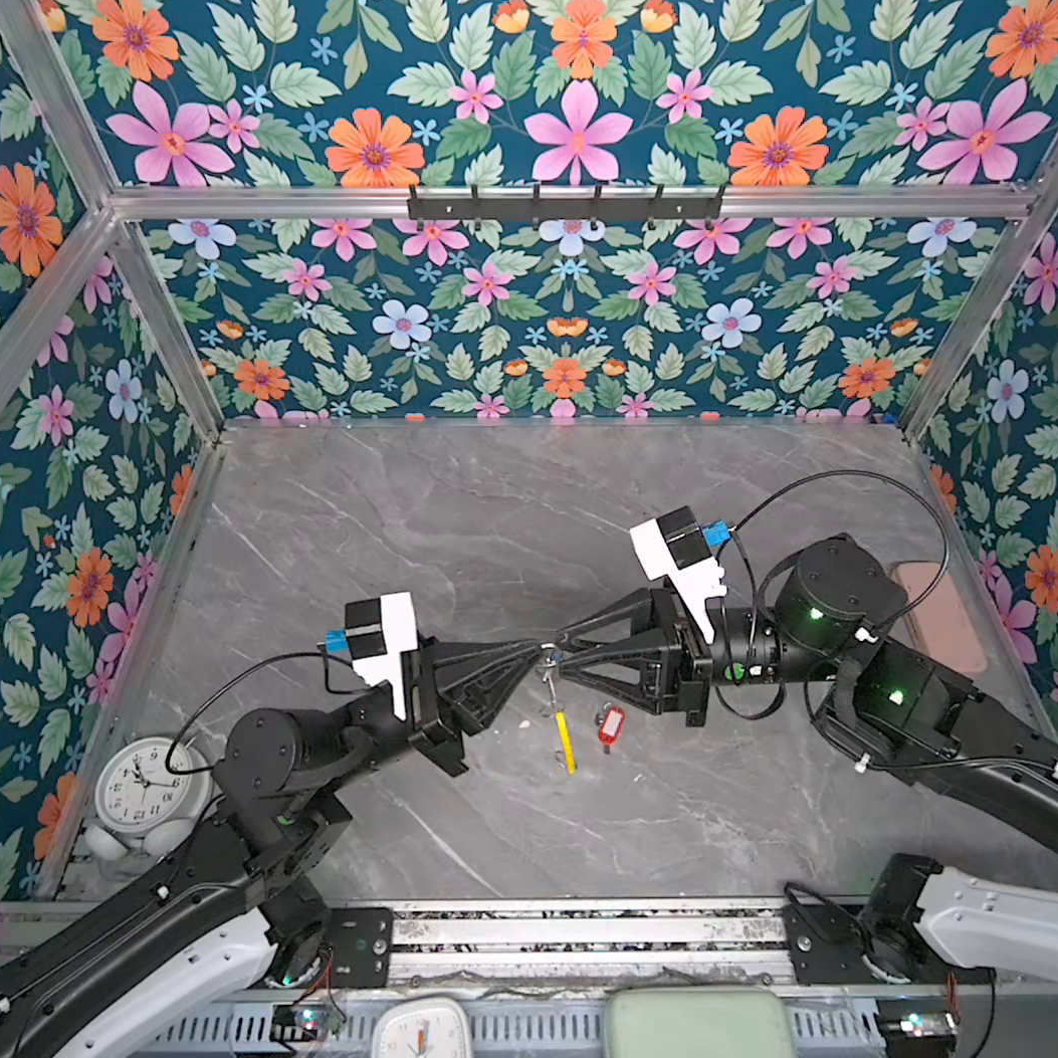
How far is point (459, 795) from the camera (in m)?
0.86
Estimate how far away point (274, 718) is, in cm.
50.0
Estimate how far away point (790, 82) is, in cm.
84.7
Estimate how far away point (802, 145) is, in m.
0.91
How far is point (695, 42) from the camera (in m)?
0.81
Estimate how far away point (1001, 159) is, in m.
0.93
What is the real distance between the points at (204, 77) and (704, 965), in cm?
110.7
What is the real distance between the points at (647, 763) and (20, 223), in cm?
94.5
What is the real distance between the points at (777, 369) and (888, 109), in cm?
40.8
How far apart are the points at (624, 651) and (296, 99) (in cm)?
74.8
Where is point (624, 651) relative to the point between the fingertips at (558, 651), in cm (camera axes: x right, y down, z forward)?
4.5, -0.7, -3.1
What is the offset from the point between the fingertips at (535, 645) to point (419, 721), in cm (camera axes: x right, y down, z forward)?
-8.1, 4.5, -4.0
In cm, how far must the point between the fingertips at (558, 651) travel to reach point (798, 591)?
17.6
